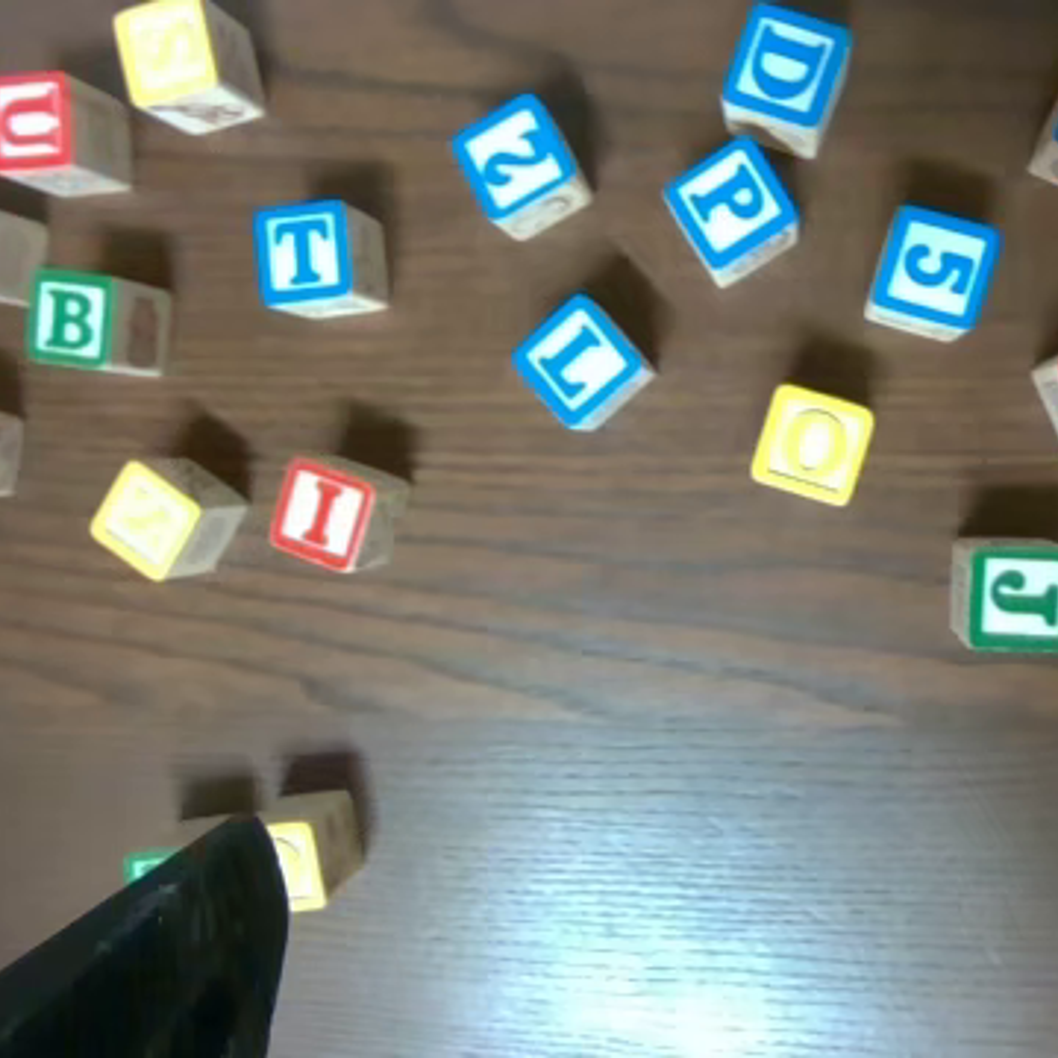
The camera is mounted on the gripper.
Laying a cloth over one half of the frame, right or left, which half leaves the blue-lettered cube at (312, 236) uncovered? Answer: right
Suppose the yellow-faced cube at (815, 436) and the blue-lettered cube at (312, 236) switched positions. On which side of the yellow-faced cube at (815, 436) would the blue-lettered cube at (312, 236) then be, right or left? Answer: right
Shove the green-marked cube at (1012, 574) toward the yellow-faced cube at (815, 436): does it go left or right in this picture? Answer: left
